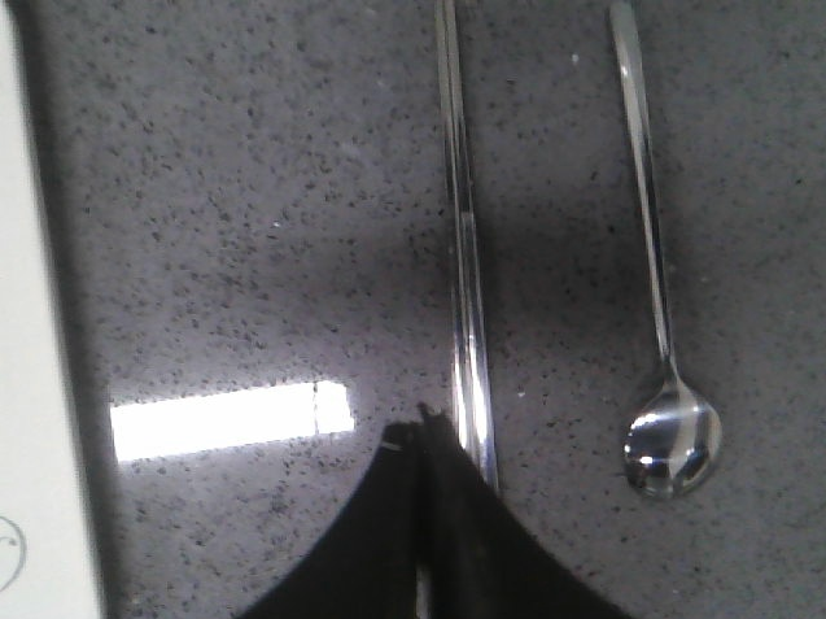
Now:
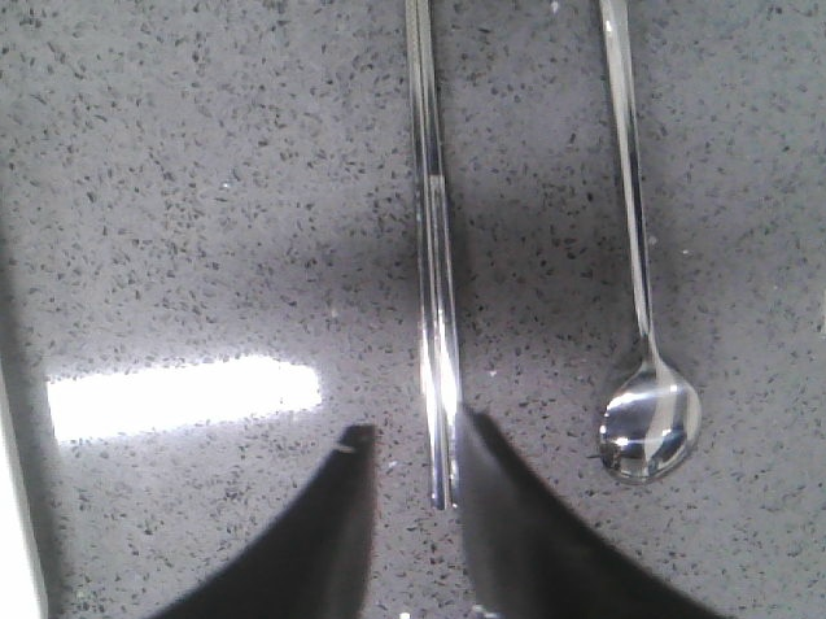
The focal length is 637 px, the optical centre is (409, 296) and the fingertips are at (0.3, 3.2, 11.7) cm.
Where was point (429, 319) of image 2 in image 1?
[461, 343]
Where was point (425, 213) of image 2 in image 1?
[457, 246]
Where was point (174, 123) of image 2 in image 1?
[231, 171]
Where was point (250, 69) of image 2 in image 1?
[299, 121]
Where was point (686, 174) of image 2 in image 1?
[702, 207]
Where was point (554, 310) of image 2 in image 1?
[579, 335]
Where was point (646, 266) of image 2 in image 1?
[666, 293]
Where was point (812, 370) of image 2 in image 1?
out of view
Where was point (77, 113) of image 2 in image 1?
[145, 163]
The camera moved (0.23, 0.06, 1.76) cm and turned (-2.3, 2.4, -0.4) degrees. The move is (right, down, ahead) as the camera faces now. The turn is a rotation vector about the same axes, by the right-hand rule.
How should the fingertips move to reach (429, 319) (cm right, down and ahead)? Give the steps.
Match in image 1: (461, 343)
Lens distortion: small
With the camera's turn undone = (461, 343) rotated by (2.3, -2.4, 0.4) degrees = (434, 318)
Disparity in x = 434 - 429 = 5 px, too small to triangulate
Depth ≈ 21.9 cm
Right of the camera = (x - centre x) × depth / focal length = (429 - 409) × 21.9 / 637 = 0.7 cm
Down from the camera = (y - centre y) × depth / focal length = (319 - 296) × 21.9 / 637 = 0.8 cm
From the fingertips = (right, down, depth) - fingertips = (0.7, 0.8, 21.9) - (0.3, 3.2, 11.7) = (0.4, -2.4, 10.2) cm
Would the fingertips close on that exact spot? no
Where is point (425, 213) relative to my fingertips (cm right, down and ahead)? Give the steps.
Match in image 1: (457, 246)
Lens distortion: small
With the camera's turn undone = (457, 246) rotated by (2.3, -2.4, 0.4) degrees = (431, 221)
Disparity in y = 221 - 213 = 8 px, too small to triangulate
Depth ≈ 21.4 cm
Right of the camera = (x - centre x) × depth / focal length = (425 - 409) × 21.4 / 637 = 0.5 cm
Down from the camera = (y - centre y) × depth / focal length = (213 - 296) × 21.4 / 637 = -2.8 cm
From the fingertips = (right, down, depth) - fingertips = (0.5, -2.8, 21.4) - (0.3, 3.2, 11.7) = (0.2, -6.0, 9.7) cm
Would the fingertips close on that exact spot? no
